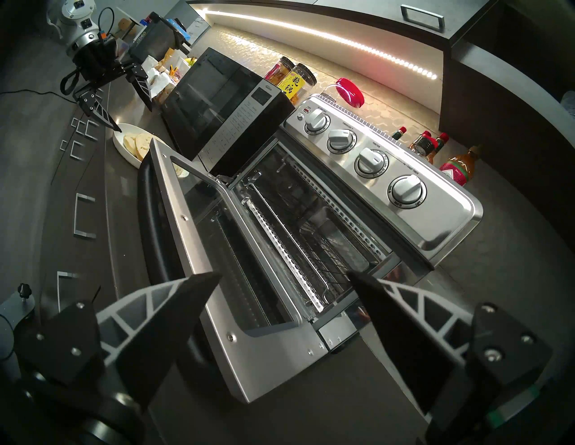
does the camera sit more than 600 millimetres from pixel [169, 240]
[A] Yes
[B] No
[B]
Pick the farther one: pixel [198, 70] or pixel [245, 286].
[A] pixel [198, 70]
[B] pixel [245, 286]
[A]
Please tell me the depth of pixel [250, 302] as seen from the camera.
[A] 182 millimetres
[B] 358 millimetres
[B]
quick q: pixel [272, 113] under 1000 millimetres from the cam?
[A] No
[B] Yes
[B]
Could you check which is nearer to the camera, pixel [127, 54] or pixel [252, 258]?
[A] pixel [252, 258]
[B] pixel [127, 54]
[A]
